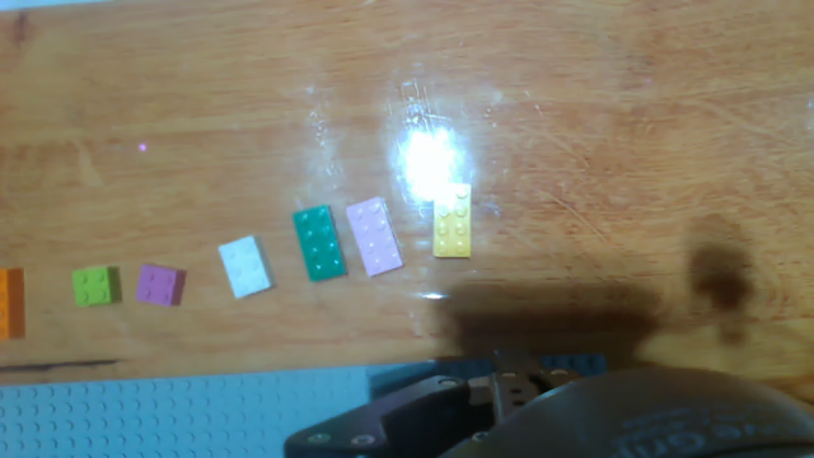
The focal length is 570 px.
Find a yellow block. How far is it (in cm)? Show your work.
Location: (453, 199)
Endpoints: (452, 183), (452, 257)
Span in pixels = 257 - 183 = 74 px
True span ≈ 3.2 cm
Depth = focal length · true span / span in pixels = 570 · 3.2 / 74 = 24.6 cm
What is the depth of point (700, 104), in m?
0.257
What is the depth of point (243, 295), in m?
0.254
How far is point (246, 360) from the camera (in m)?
0.261
